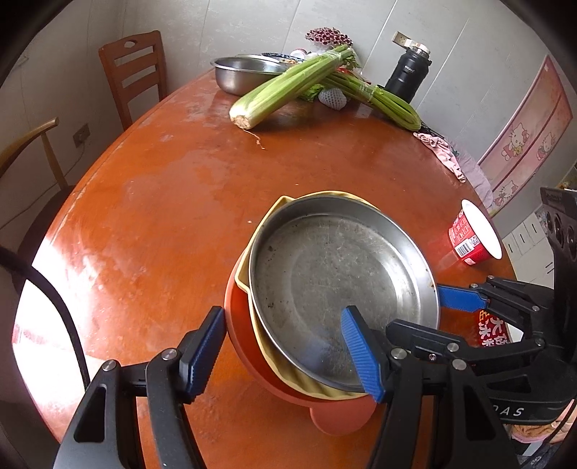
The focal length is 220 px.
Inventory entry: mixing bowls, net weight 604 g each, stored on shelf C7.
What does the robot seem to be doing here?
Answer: It seems to be stacking or unstacking bowls on the table.
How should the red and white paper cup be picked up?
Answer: Grip it gently around the side so the paper doesn't get crushed.
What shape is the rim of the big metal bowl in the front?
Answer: Round
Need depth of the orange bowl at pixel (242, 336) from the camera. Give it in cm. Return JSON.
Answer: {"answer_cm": 10.9}
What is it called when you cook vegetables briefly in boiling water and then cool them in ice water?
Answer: Blanching
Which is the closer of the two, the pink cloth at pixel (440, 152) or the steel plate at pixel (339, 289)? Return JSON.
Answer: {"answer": "steel plate"}
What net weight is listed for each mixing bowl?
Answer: 604 g
